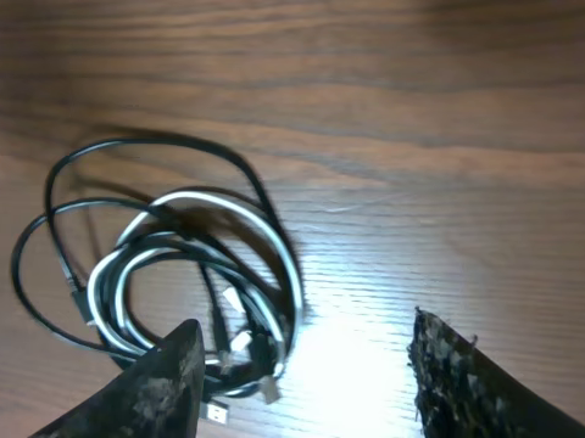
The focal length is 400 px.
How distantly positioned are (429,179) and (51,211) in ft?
0.74

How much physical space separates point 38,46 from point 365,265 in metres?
0.23

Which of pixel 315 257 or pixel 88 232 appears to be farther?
pixel 88 232

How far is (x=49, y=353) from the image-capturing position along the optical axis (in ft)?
0.95

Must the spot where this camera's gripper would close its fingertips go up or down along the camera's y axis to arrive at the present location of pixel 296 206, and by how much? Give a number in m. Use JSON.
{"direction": "up", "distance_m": 0.041}

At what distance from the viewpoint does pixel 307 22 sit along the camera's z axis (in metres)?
0.19

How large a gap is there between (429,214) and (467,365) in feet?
0.43

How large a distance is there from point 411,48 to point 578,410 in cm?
20.6

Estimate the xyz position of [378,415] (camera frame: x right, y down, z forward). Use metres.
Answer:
(0.051, 0.117, 0.234)

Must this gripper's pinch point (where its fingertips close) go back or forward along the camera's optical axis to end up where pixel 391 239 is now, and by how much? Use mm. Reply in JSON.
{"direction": "forward", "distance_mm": 112}

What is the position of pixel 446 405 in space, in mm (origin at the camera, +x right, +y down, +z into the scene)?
(34, 41, 85)

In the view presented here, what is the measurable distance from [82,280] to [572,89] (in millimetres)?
297

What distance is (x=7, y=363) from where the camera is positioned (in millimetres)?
302

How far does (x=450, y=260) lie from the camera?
0.663ft

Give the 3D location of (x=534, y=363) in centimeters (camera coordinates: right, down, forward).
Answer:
(12.7, 7.6, 20.4)

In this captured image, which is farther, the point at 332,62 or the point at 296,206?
the point at 296,206

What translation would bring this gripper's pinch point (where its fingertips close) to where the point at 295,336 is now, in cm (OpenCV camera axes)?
(0.0, 3.4, 13.5)

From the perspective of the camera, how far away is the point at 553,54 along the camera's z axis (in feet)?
0.56

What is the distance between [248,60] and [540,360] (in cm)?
21.8

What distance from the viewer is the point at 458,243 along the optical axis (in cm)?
19.9

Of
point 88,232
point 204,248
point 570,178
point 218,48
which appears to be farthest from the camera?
point 88,232

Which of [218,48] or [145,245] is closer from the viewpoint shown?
[218,48]

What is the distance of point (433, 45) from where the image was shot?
181mm

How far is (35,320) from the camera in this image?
11.17 inches

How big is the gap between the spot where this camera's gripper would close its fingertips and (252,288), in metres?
0.13

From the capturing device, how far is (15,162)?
255 millimetres

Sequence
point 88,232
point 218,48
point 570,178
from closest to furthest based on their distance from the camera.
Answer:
point 570,178 → point 218,48 → point 88,232
